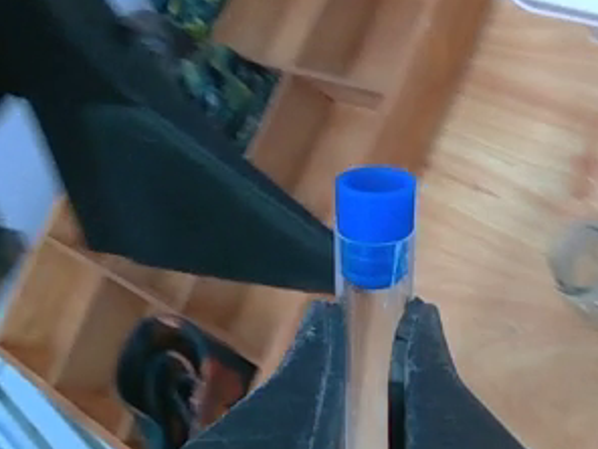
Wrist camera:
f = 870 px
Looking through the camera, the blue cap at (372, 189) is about 5in away.
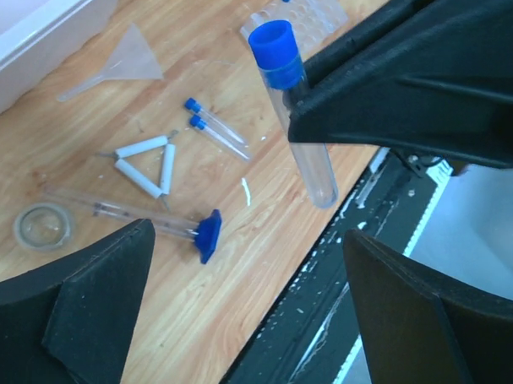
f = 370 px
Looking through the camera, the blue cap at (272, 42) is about 4in away.
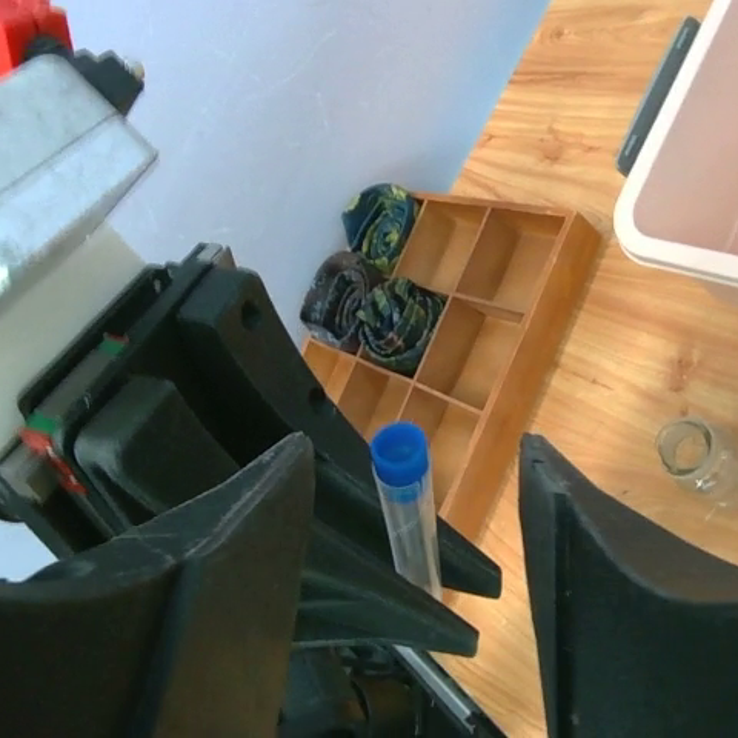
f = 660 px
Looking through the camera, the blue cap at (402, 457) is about 6in away.
